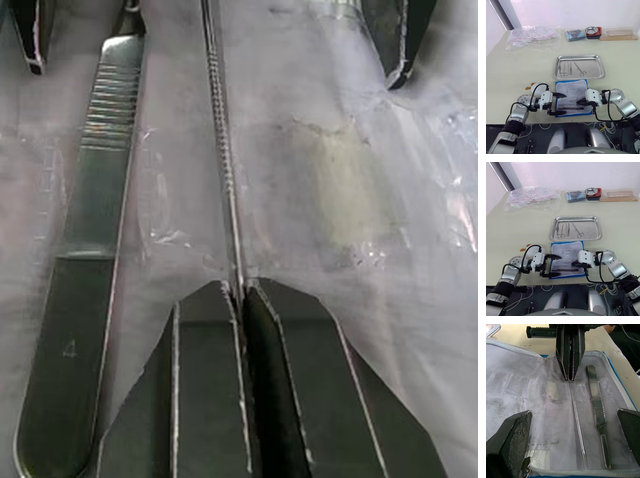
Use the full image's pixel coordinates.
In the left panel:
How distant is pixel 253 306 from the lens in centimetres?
9.7

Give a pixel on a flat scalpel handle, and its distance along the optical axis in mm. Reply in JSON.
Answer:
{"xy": [83, 237], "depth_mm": 108}

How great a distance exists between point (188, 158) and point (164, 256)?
0.89 inches

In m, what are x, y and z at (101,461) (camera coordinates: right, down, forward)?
(-0.014, 0.023, 0.064)

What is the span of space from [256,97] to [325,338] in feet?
0.218

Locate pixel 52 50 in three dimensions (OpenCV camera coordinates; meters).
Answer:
(-0.040, -0.041, 0.134)

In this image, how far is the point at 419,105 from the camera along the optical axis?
0.436 ft

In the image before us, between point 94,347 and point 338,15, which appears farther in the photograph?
point 338,15

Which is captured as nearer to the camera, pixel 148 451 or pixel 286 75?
pixel 148 451

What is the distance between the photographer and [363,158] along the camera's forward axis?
0.125 m

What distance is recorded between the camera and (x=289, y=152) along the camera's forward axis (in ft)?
0.406

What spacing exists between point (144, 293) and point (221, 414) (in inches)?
1.68

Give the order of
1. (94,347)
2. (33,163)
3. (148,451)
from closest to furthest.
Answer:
(148,451)
(94,347)
(33,163)

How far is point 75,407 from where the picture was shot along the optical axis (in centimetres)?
8.9

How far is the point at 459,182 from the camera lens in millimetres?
123

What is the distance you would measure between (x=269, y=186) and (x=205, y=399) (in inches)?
2.33

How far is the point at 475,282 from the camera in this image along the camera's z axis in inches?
4.35

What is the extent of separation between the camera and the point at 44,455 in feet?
0.279

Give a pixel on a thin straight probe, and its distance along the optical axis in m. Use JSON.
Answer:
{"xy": [219, 124], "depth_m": 0.127}
